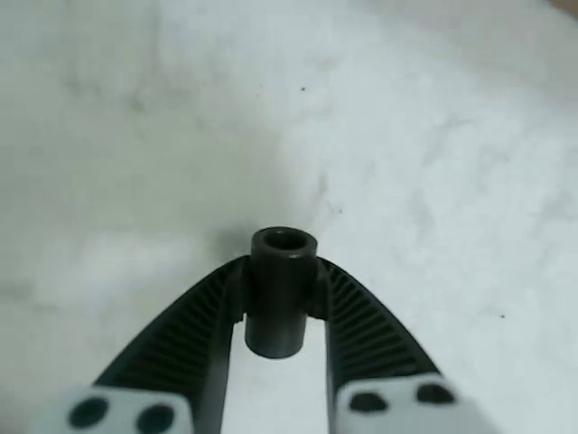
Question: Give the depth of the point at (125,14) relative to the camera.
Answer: The depth is 4.9 in.

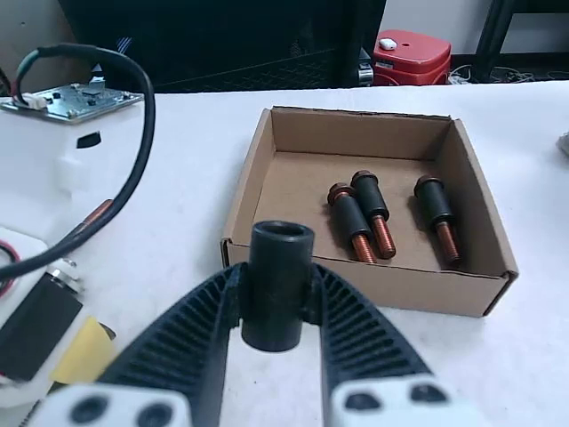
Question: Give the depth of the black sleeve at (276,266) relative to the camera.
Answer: The depth is 4.6 in.

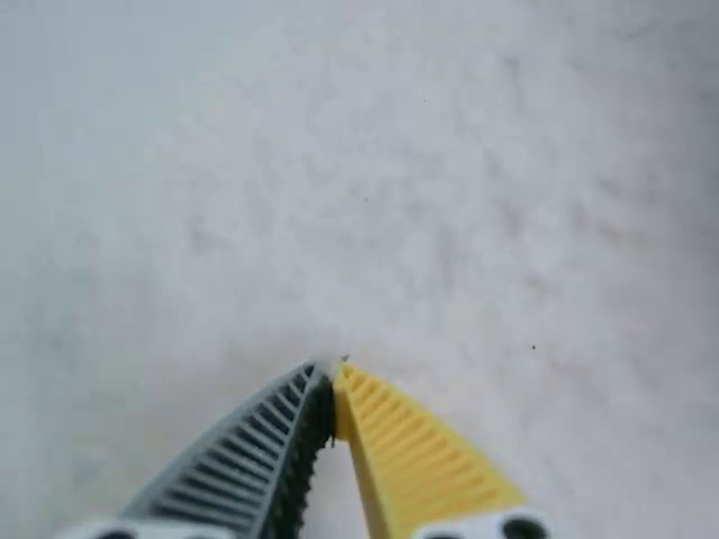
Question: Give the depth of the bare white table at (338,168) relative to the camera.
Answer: The depth is 7.5 in.

